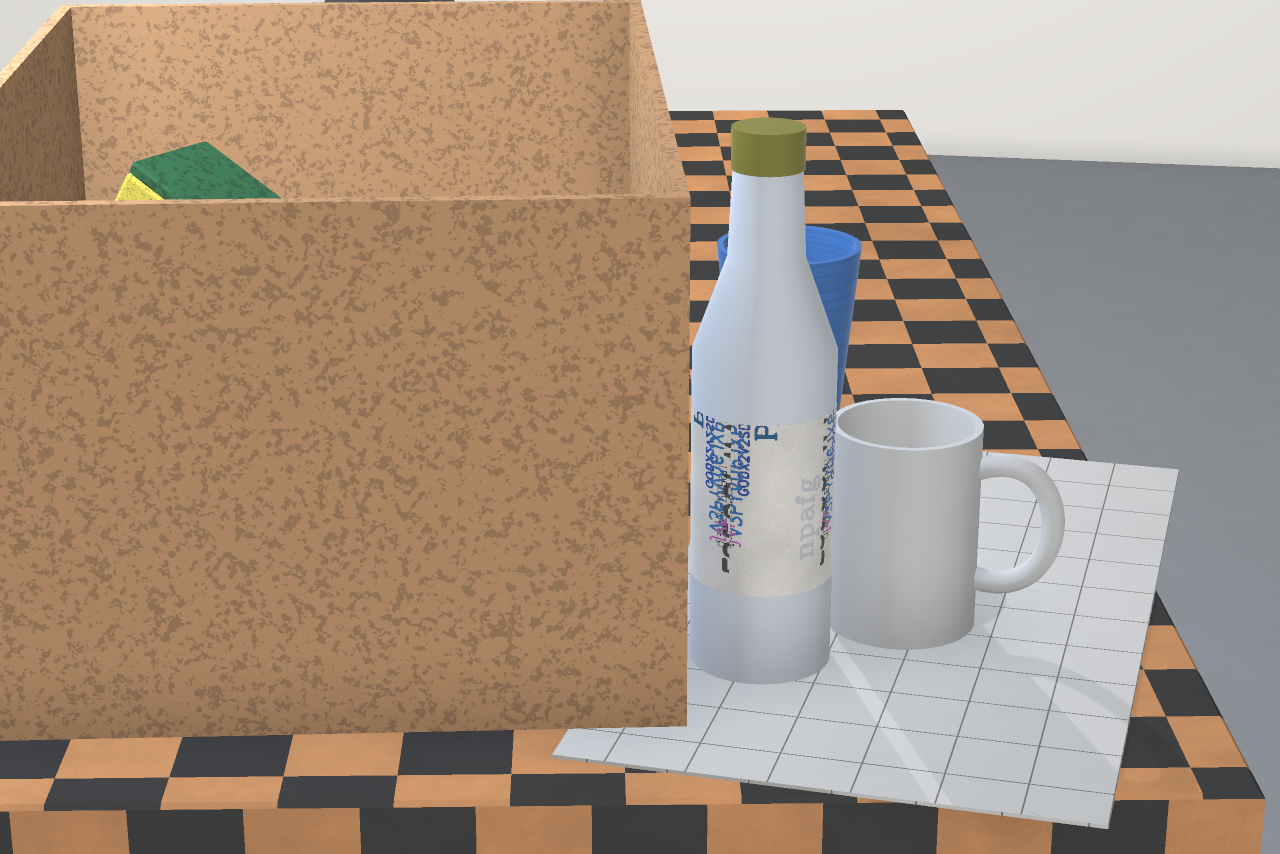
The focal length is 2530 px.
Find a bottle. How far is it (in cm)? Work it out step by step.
Location: (763, 431)
Edges: (759, 683), (769, 118)
Span in the image = sqrt((769 - 759)**2 + (683 - 118)**2) = 565 px
Real span ~ 23.5 cm
Depth = focal length * real span / span in the image = 2530 * 23.5 / 565 = 105.2 cm
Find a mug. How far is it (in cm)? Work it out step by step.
Location: (921, 523)
Edges: (945, 644), (952, 405)
Span in the image = sqrt((952 - 945)**2 + (644 - 405)**2) = 239 px
Real span ~ 10.5 cm
Depth = focal length * real span / span in the image = 2530 * 10.5 / 239 = 111.2 cm
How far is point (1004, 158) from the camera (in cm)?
448.0
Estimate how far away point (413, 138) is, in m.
1.33
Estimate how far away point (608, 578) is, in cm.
99.6
